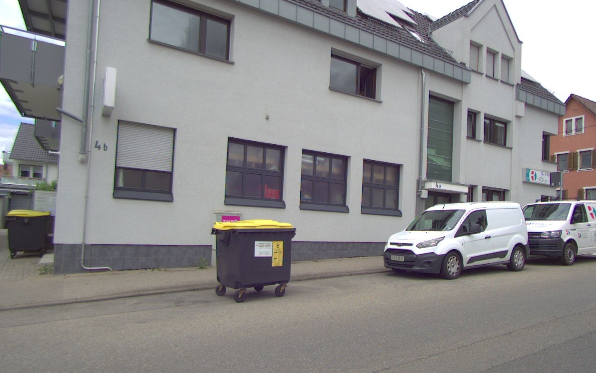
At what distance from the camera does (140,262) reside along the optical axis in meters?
9.11

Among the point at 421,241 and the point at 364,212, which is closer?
the point at 421,241

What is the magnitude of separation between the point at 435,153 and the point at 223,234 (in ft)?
37.2

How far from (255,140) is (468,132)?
1008cm

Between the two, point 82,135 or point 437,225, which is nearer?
point 82,135

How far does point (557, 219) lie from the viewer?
11.4 m

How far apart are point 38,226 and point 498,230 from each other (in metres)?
12.8

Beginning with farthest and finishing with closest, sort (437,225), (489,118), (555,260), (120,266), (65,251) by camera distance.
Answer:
1. (489,118)
2. (555,260)
3. (437,225)
4. (120,266)
5. (65,251)

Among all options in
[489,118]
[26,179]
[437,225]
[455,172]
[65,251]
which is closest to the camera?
[65,251]

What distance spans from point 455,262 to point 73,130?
9291 mm

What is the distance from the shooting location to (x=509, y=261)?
9.82 meters

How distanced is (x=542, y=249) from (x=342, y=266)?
20.9 feet

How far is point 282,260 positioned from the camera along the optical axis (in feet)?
21.5

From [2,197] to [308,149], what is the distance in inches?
981

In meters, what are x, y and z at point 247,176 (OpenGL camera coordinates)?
(-1.47, 0.26, -10.82)

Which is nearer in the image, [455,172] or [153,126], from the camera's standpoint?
[153,126]

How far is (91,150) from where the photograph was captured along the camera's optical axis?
28.3 feet

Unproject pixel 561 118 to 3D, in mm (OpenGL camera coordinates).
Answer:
(20694, 5117, -29797)

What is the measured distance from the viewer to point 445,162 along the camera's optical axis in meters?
15.6

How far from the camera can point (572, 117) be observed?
2922 centimetres

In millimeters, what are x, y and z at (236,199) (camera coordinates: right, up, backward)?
(-1718, -350, -10408)

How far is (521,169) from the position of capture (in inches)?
690

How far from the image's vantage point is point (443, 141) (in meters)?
15.7
